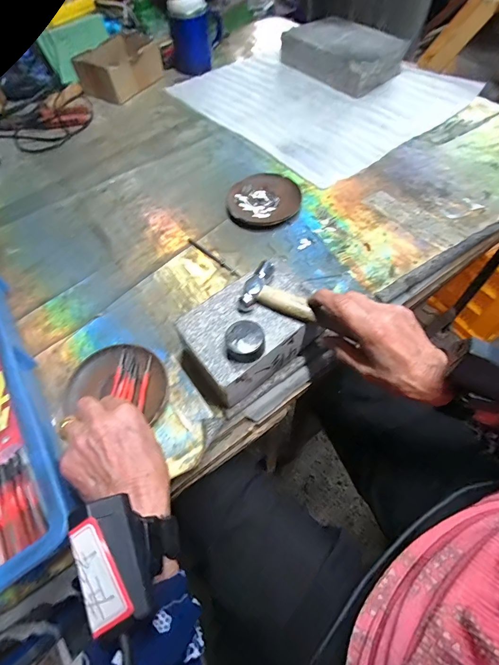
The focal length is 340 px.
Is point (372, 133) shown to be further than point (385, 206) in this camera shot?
Yes

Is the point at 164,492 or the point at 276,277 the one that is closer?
the point at 164,492

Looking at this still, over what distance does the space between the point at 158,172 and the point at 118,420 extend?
500 mm

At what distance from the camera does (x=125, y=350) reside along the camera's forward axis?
0.40 metres

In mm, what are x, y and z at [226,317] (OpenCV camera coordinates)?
(-25, -16, 361)

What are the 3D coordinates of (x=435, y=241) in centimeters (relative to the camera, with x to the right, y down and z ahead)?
(26.4, -12.9, 47.6)

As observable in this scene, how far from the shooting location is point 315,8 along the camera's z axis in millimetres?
1174

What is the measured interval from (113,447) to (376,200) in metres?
0.50

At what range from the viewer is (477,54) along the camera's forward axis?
1757 mm

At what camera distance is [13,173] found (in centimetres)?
64.1

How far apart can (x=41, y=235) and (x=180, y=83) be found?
1.676ft

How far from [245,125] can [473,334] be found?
0.86 metres

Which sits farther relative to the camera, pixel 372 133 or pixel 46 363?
pixel 372 133

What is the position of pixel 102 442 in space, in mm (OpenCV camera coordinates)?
(-117, 88, 268)

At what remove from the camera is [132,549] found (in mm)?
202

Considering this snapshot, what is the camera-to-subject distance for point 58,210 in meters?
0.57

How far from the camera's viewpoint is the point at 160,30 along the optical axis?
37.98 inches

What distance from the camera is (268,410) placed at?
0.38 m

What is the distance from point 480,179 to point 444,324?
1.877ft

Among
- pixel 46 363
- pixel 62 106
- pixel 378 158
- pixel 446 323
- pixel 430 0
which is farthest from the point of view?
pixel 430 0

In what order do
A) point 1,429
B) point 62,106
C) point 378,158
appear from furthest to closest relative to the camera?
point 62,106
point 378,158
point 1,429

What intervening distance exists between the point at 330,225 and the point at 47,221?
461mm

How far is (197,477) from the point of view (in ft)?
1.19
